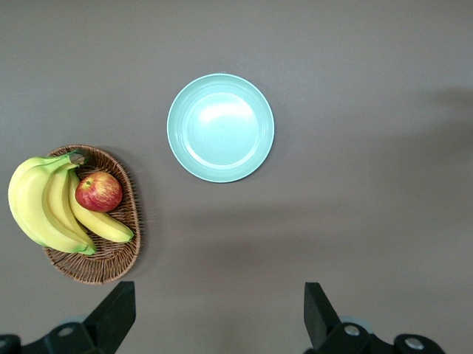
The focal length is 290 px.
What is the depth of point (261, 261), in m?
0.580
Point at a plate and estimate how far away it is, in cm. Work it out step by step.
Position in the image: (220, 121)
Opposite edges: (220, 73), (220, 182)
Apparent size = 182 − 73 = 109 px
Real size ≈ 20.1 cm
Depth = focal length × real size ÷ apparent size = 290 × 20.1 ÷ 109 = 53.5 cm
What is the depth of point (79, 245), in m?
0.519
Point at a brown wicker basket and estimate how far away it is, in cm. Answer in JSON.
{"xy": [114, 258], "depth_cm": 58.6}
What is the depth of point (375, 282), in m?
0.573
